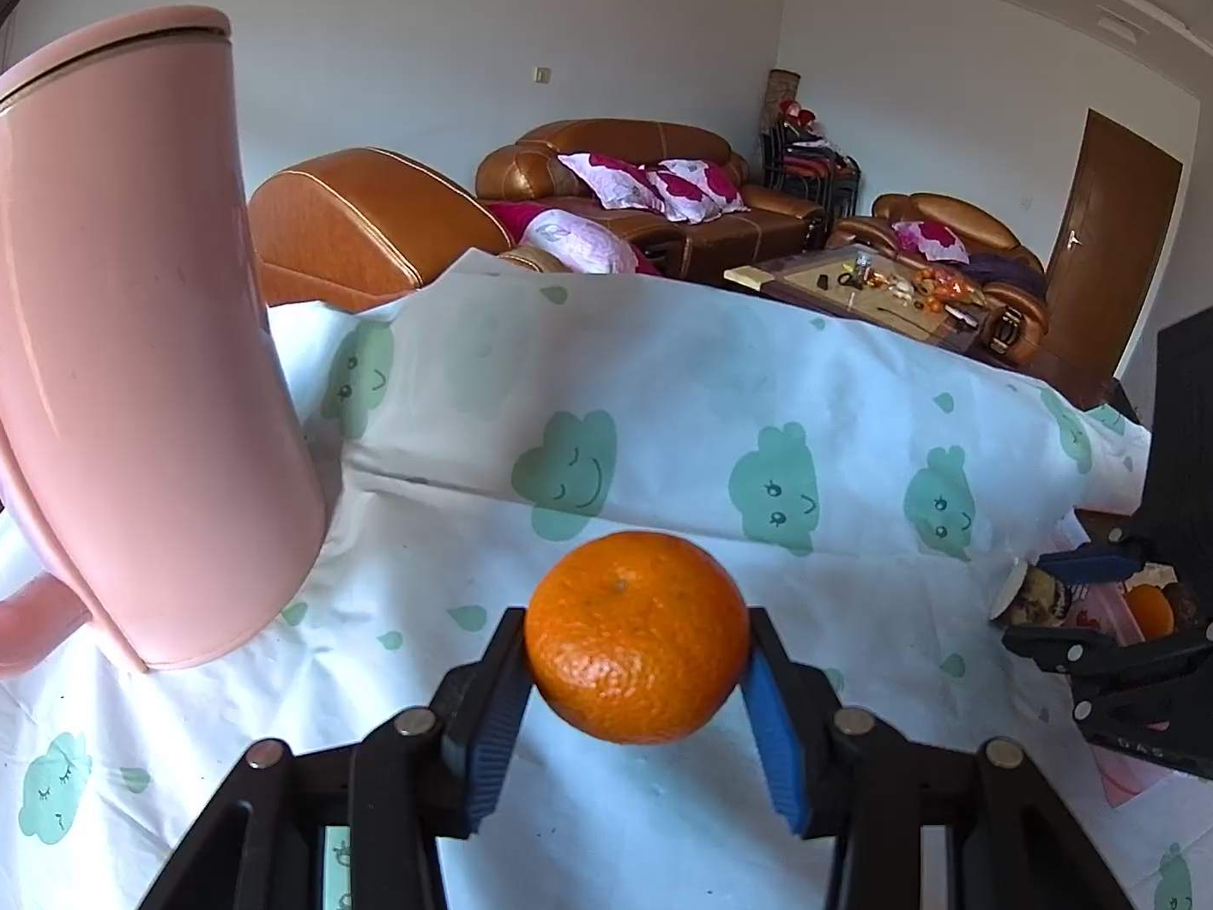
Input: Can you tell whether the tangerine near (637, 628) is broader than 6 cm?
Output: No.
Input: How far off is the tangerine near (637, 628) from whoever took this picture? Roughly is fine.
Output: 9 cm.
